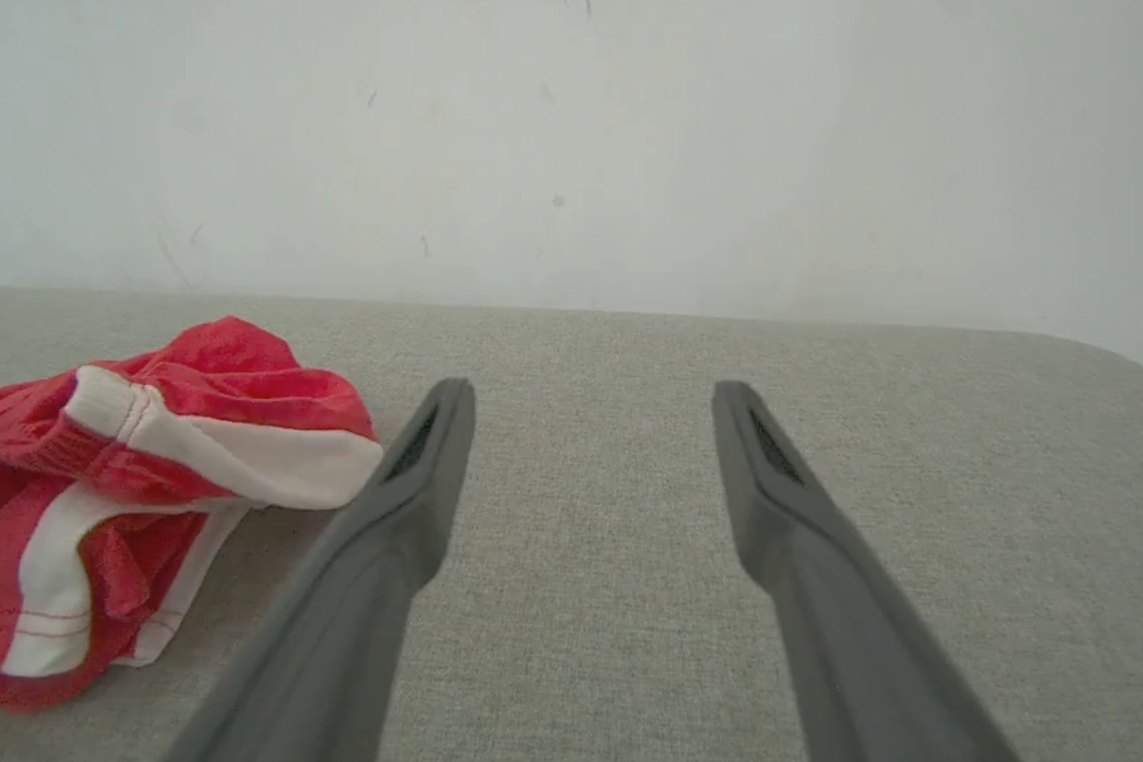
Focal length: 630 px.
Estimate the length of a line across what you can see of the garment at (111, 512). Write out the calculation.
True size ≈ 9.4 cm
Opposite edges: (45, 379), (171, 634)
Apparent size = √((171 - 45)² + (634 - 379)²) = 284 px
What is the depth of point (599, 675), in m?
0.202
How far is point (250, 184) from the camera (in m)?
0.568
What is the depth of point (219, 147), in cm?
55.3
